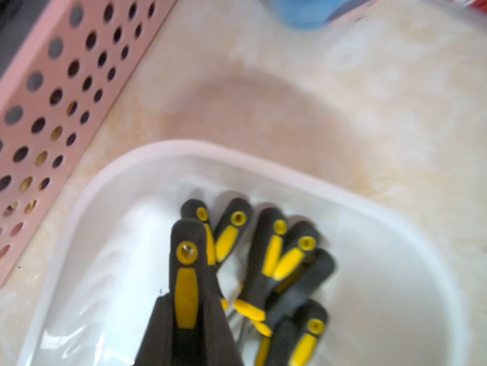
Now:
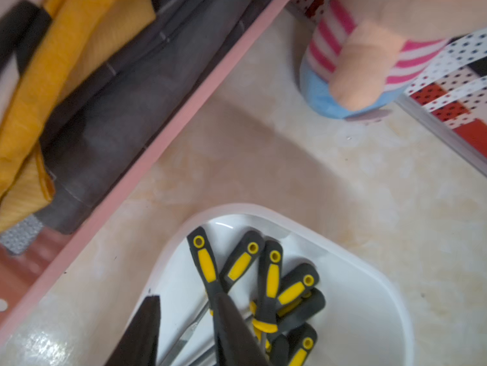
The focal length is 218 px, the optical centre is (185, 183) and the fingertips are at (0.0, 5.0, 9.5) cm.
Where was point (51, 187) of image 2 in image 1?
out of view
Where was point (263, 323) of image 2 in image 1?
[251, 307]
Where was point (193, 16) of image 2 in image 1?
out of view
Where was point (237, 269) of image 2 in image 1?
[223, 248]
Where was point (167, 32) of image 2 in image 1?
out of view
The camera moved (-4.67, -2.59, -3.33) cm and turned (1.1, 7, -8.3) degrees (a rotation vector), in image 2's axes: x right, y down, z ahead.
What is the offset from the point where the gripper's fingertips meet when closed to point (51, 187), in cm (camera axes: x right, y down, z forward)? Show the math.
Same point in image 1: out of view, so can't triangulate
Depth by eye ≈ 9.3 cm
Right of the camera = (x - centre x) * depth / focal length = (51 - 185) * 9.3 / 218 = -5.7 cm
Down from the camera = (y - centre y) * depth / focal length = (187 - 183) * 9.3 / 218 = 0.2 cm
From the fingertips = (right, down, depth) - fingertips = (-5.7, 0.2, 9.3) - (0.0, 5.0, 9.5) = (-5.7, -4.8, -0.2) cm
Is that point where the fingertips would close? no
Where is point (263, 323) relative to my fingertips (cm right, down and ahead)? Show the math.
Same point in image 1: (251, 307)
Lens distortion: small
With the camera's turn undone = (251, 307) rotated by (-1.1, -7, 8.3) degrees = (205, 316)
Shift in x = 205 - 263 = -58 px
Pixels from centre = 205 - 185 = 20 px
Depth = (focal length * move right - pixels from centre * move ahead) / shift = (218 * (-4.67) - 20 * (-3.33)) / (-58) = (-1018.06 - (-66.6)) / (-58) = -951.46 / (-58) = 16.4 cm
Right of the camera ≈ 5.8 cm
Down from the camera ≈ 9.9 cm
From the fingertips = (right, down, depth) - fingertips = (5.8, 9.9, 16.4) - (0.0, 5.0, 9.5) = (5.8, 4.9, 6.9) cm
Is that point where the fingertips would close? no
